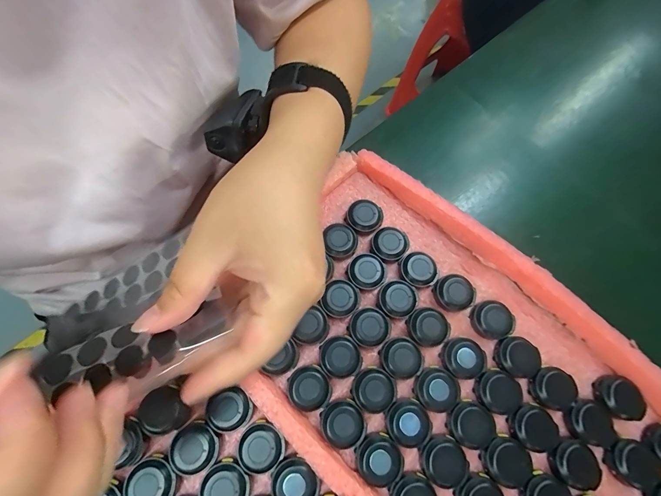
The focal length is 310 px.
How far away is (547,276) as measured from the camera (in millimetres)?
244

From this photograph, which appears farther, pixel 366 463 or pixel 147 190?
pixel 147 190

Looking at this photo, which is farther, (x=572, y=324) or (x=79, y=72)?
(x=572, y=324)

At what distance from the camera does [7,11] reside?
14.6 cm

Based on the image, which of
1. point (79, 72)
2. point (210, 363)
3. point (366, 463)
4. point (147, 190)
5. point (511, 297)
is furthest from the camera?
point (511, 297)

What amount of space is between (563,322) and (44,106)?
376 millimetres

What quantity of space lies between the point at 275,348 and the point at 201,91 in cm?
17.9

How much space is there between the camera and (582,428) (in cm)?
21.4

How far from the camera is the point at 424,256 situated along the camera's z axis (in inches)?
9.96

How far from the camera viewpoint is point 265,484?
20.5 cm

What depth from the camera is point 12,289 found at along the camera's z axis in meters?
0.294

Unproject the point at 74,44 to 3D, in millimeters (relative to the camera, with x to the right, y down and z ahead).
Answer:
(-135, -107, 164)

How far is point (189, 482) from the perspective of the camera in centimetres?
20.3

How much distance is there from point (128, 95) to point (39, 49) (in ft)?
0.132

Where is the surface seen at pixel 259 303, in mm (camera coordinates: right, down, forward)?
(-33, 25, 142)

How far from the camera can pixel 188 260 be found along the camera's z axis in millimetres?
147

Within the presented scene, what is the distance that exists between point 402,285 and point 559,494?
16.6cm

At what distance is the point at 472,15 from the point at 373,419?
3.307 ft

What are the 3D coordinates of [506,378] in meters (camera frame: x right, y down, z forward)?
(0.126, 0.094, 0.224)

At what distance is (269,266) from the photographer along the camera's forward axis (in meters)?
0.142

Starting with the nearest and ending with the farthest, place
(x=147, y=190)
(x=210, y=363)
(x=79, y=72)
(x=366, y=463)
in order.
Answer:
(x=210, y=363)
(x=79, y=72)
(x=366, y=463)
(x=147, y=190)

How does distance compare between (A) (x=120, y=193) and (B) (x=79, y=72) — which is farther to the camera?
(A) (x=120, y=193)

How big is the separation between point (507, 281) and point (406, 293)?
0.298ft
